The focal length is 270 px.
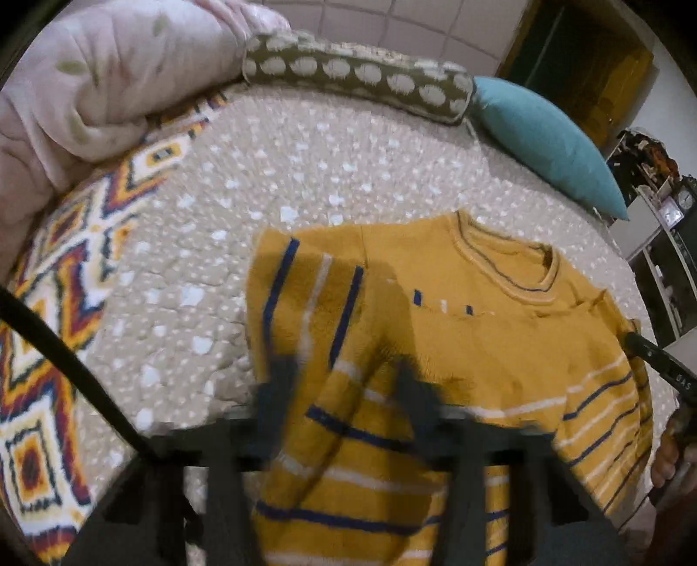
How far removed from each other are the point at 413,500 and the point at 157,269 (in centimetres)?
20.0

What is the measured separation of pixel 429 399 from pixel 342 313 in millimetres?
68

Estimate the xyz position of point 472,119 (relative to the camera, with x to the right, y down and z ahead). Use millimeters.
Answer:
(276, -380, 450)

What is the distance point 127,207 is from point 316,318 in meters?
0.208

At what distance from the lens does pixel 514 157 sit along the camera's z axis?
0.390 meters

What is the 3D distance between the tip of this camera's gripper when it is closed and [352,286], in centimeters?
4.0

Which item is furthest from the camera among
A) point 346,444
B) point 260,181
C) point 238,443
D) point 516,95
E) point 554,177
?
point 554,177

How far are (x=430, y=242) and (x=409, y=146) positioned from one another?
0.615 ft

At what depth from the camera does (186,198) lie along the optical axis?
187mm

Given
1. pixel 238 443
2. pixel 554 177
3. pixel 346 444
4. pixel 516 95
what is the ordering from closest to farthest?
1. pixel 238 443
2. pixel 346 444
3. pixel 516 95
4. pixel 554 177

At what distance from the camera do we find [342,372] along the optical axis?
0.346ft

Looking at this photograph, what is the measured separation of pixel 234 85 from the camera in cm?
35.3

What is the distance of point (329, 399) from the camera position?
0.100 m

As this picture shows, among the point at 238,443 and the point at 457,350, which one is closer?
the point at 238,443

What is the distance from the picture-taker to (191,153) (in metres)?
0.222

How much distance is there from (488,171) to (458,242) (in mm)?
215

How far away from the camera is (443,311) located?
165 mm

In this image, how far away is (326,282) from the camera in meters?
0.143

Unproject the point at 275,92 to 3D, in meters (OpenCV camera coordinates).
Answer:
(-0.114, -0.324, 0.335)

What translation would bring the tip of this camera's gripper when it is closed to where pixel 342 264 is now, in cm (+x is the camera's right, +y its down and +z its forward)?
(-0.2, -5.0, 1.9)

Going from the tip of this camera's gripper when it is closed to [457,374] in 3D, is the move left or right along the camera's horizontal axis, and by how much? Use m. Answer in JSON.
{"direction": "right", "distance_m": 0.058}

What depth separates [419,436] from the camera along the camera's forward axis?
0.065 m

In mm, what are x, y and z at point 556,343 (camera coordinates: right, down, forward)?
(165, 40, 160)

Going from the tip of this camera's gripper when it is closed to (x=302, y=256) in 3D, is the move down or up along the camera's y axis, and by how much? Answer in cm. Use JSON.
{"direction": "up", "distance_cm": 5.5}

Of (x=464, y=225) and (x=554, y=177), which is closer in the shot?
(x=464, y=225)

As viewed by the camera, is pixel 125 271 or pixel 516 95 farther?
pixel 516 95

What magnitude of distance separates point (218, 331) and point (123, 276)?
0.090 m
